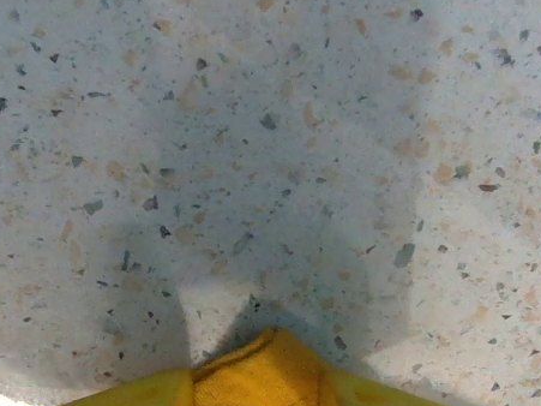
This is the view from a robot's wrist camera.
Operator: Quick one: depth of the speckled table seen at (250, 115)? In m, please.
Robot: 0.087 m
Operator: How far is the speckled table seen at (250, 115) to point (59, 225)? In m, please.
Robot: 0.041 m
Operator: dist point (260, 323) to point (96, 336)? In m, please.
Robot: 0.033 m
Operator: Tell me the distance from the camera to point (54, 54). In m, please.
Robot: 0.081 m
Operator: Say whether point (260, 323) is located less than 0.12 m from the camera that shot this.
Robot: yes
Operator: Guess how far point (59, 225) is from the lens. In m, please.
Robot: 0.086 m
Operator: What depth would a depth sensor at the camera report for point (126, 120)? In m, please.
Robot: 0.084 m
Operator: Tell me how far into the scene point (60, 296) sits, measured from the camera. In m, please.
Robot: 0.088 m
